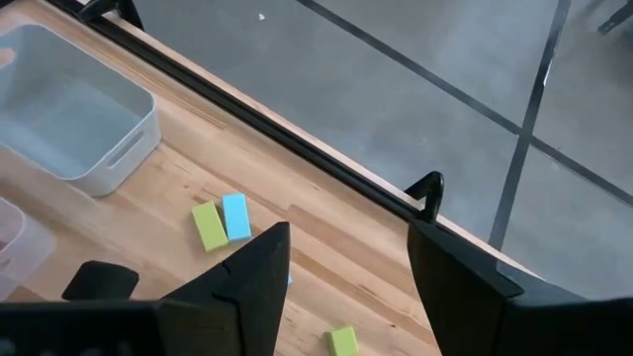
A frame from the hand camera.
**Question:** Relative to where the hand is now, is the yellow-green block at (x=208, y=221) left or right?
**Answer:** left

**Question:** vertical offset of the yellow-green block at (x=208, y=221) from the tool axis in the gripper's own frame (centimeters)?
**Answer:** down by 14.1

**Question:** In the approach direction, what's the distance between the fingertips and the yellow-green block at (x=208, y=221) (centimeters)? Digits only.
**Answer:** 27.4

